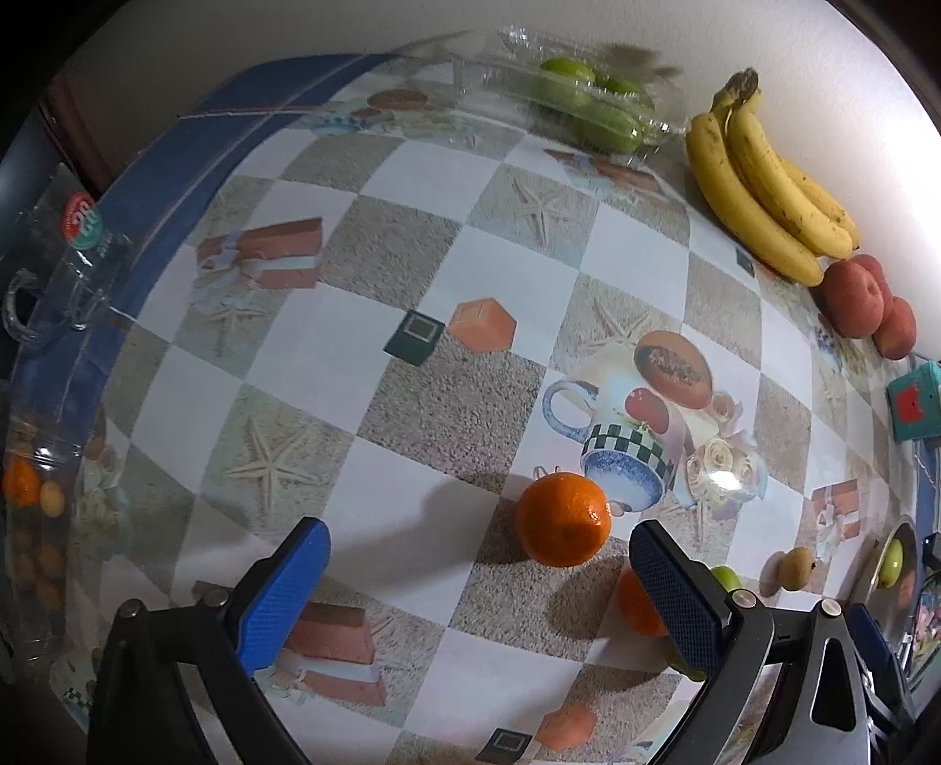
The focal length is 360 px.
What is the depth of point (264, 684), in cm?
11.3
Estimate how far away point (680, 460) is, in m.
0.16
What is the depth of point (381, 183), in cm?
17.6
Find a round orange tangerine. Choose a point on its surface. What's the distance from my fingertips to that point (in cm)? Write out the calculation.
Where the fingertips would meet: pixel (475, 508), depth ~ 13.1 cm
Round orange tangerine: pixel (562, 519), depth ~ 11.7 cm
Ahead = object depth - fingertip depth = 11.7 - 13.1 = -1.4 cm
Right of the fingertips ~ 3.0 cm
Down from the fingertips ~ 0.1 cm
Straight-line distance = sqrt(ahead**2 + right**2 + down**2) = sqrt((-1.4)**2 + 3.0**2 + 0.1**2) = 3.3 cm
